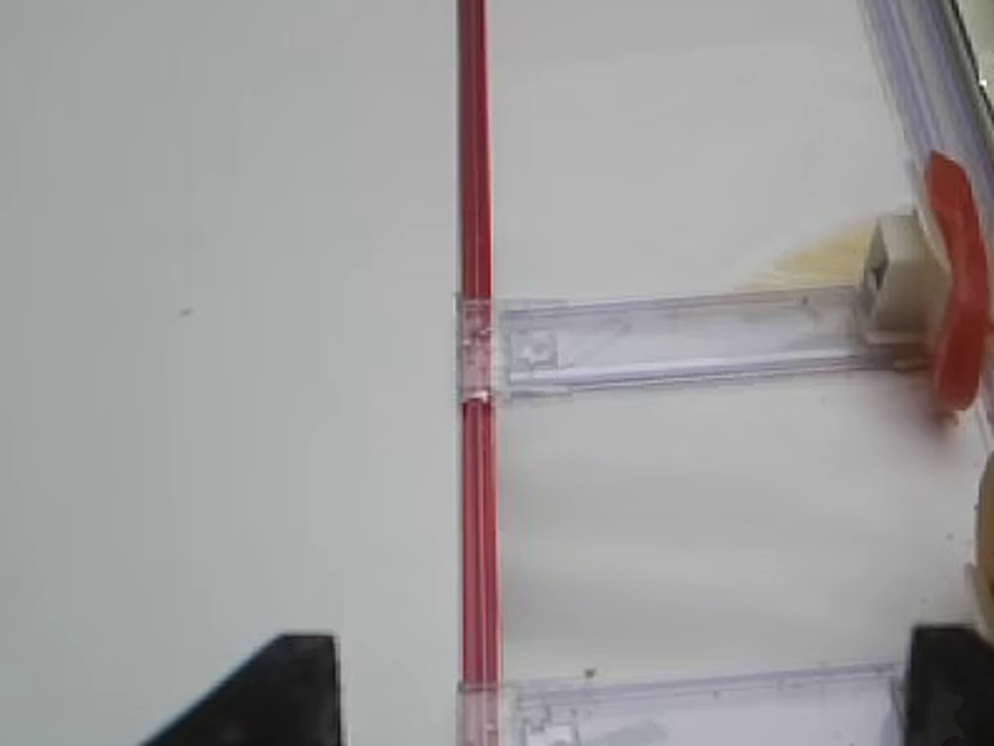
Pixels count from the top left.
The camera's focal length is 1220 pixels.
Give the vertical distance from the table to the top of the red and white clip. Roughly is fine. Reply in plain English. Measured up from the table, the highest point of the red and white clip is at 5 centimetres.
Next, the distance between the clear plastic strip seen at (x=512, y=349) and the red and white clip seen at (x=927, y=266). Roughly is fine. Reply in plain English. The Euclidean distance from the clear plastic strip seen at (x=512, y=349) to the red and white clip seen at (x=927, y=266) measures 14 centimetres.
